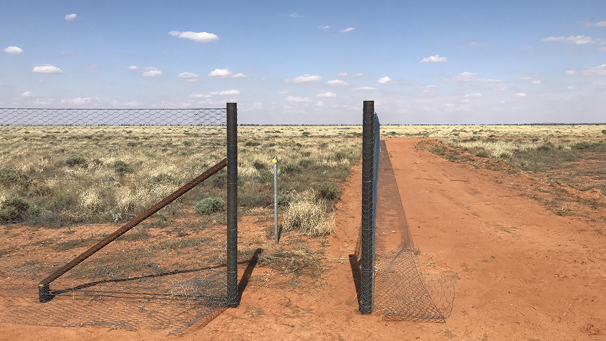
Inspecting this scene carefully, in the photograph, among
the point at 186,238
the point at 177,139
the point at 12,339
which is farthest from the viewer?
the point at 177,139

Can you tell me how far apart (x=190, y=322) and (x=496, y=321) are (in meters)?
3.39

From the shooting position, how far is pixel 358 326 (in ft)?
12.8

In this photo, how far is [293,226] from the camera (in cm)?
772

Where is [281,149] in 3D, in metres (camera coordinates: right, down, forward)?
(-1.60, -1.50, 26.30)

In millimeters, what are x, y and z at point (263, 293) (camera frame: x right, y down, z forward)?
(-511, 1587, 4664)

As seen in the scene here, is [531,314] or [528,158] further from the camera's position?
[528,158]

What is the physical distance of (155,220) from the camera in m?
7.88

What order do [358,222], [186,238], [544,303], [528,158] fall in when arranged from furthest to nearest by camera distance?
[528,158]
[358,222]
[186,238]
[544,303]

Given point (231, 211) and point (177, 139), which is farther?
point (177, 139)

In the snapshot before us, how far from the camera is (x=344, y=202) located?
10.1 meters

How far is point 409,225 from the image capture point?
8023mm

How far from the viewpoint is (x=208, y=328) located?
3852 millimetres

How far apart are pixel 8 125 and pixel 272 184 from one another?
814 cm

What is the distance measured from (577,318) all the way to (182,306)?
179 inches

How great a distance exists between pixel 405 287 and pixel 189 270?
3.12 metres

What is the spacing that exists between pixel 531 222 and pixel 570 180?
7.67 metres

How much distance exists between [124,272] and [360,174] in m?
11.8

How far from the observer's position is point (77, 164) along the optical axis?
15875mm

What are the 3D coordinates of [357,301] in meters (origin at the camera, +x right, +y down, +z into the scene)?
(0.67, 1.62, 4.47)

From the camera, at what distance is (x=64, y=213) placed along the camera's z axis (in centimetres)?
806

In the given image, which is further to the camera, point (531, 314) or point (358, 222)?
point (358, 222)

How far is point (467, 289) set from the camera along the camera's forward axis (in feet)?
15.9
